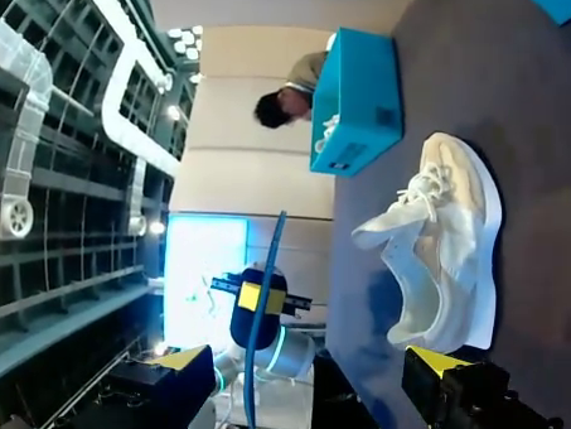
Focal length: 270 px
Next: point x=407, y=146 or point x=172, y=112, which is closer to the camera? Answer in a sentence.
That would be point x=407, y=146.

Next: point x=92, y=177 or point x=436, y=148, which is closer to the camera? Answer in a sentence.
That would be point x=436, y=148.

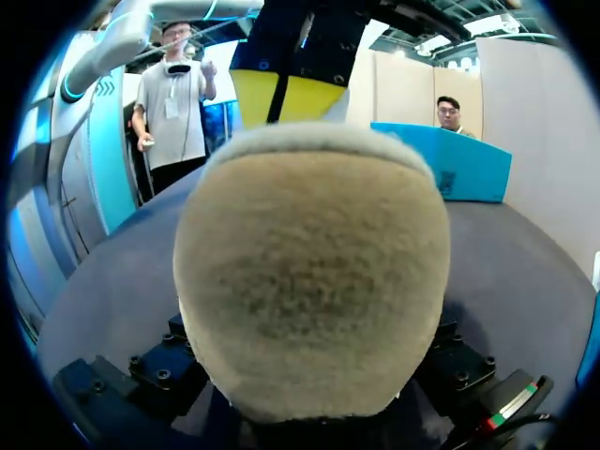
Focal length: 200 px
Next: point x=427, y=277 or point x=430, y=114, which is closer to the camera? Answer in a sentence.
That would be point x=427, y=277.

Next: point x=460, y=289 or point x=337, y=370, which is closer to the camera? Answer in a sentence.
That would be point x=337, y=370.

